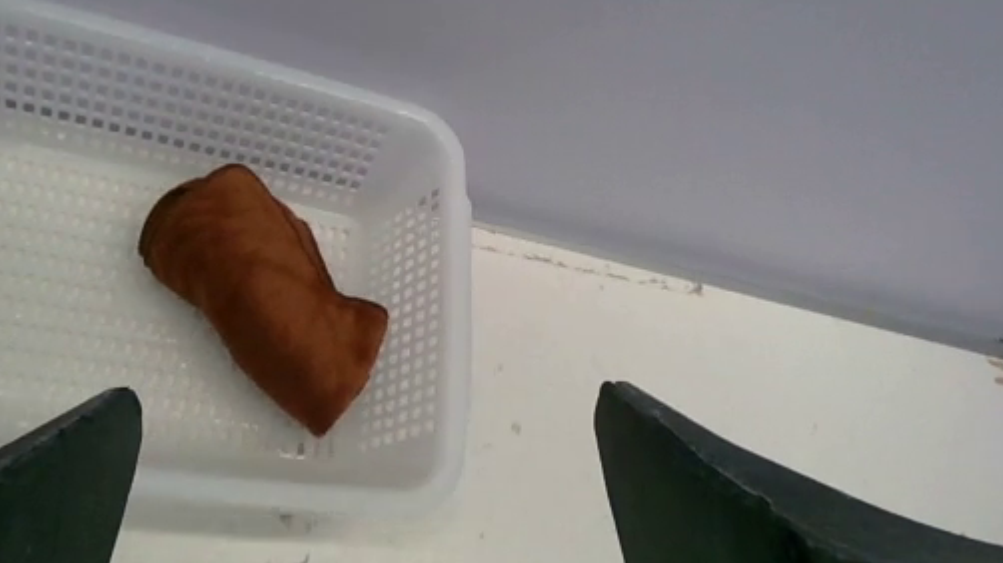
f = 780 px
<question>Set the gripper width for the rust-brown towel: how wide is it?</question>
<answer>Around 0.085 m across.</answer>
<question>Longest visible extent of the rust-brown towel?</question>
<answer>It comes to about 0.167 m.</answer>
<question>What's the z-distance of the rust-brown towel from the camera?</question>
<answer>Its depth is about 0.464 m.</answer>
